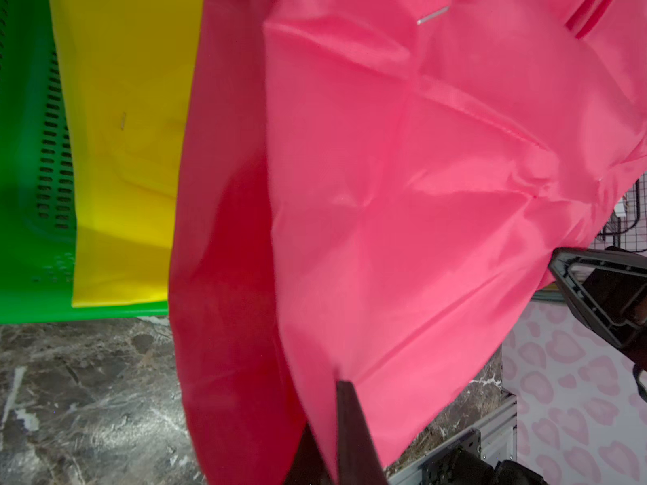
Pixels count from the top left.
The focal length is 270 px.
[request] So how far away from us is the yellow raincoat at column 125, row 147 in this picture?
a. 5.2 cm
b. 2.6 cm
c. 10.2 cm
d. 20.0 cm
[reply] d
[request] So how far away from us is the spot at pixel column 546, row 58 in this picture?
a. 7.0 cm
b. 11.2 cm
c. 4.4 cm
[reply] b
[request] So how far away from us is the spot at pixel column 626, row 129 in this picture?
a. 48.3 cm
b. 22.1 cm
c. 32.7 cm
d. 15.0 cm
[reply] d
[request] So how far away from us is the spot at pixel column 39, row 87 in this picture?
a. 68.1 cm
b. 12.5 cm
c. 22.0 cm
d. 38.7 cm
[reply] c
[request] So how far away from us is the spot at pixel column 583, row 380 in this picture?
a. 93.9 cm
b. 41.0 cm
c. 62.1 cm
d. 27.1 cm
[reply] c
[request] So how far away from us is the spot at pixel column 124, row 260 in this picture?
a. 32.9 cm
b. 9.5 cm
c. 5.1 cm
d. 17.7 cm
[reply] d
